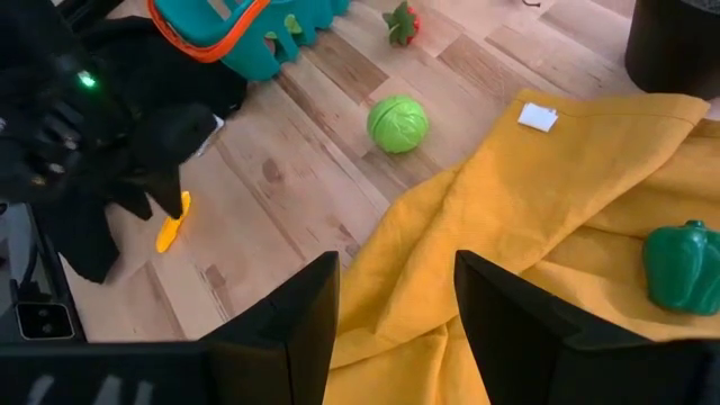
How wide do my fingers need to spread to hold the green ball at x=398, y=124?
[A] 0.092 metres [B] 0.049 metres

B

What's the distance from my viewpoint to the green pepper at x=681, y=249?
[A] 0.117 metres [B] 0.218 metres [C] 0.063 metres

B

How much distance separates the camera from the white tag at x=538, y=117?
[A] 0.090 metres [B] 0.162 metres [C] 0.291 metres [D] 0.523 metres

C

